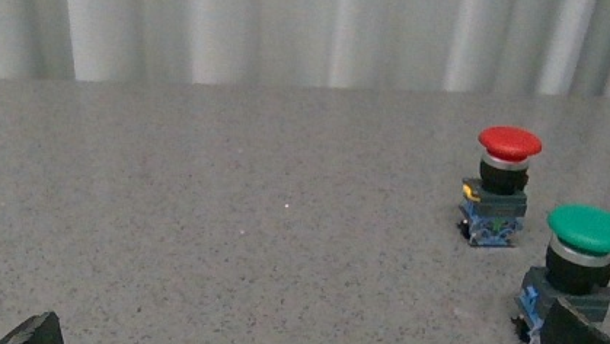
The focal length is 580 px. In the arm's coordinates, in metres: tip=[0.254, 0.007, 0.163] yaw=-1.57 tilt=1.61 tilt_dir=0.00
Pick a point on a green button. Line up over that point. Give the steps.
Green button: at (577, 268)
Going straight down, the gripper lands: below the image
Error right in the image ≈ 0.160 m
Error up in the image ≈ 0.154 m
Image right, in the arm's axes = (cos(yaw), sin(yaw)) = (cos(-1.57), sin(-1.57)) = (0.001, -1.000)
Image up, in the arm's axes = (-sin(yaw), cos(yaw)) = (1.000, 0.001)
Move = error right · image right + error up · image up = 0.160 · (0.001, -1.000) + 0.154 · (1.000, 0.001) = (0.154, -0.160) m
Goal = tip + move = (0.254, 0.007) + (0.154, -0.160) = (0.408, -0.153) m
Distance to move = √(0.154² + (-0.160)²) = 0.222 m
Lined up before the move (within 0.02 m)? 0.222 ≥ 0.02, so no
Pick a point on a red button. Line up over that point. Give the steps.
Red button: at (501, 185)
Going straight down, the gripper lands: below the image
Error right in the image ≈ 0.166 m
Error up in the image ≈ 0.256 m
Image right, in the arm's axes = (cos(yaw), sin(yaw)) = (cos(-1.57), sin(-1.57)) = (0.001, -1.000)
Image up, in the arm's axes = (-sin(yaw), cos(yaw)) = (1.000, 0.001)
Move = error right · image right + error up · image up = 0.166 · (0.001, -1.000) + 0.256 · (1.000, 0.001) = (0.256, -0.166) m
Goal = tip + move = (0.254, 0.007) + (0.256, -0.166) = (0.510, -0.159) m
Distance to move = √(0.256² + (-0.166)²) = 0.305 m
Lined up before the move (within 0.02 m)? 0.305 ≥ 0.02, so no
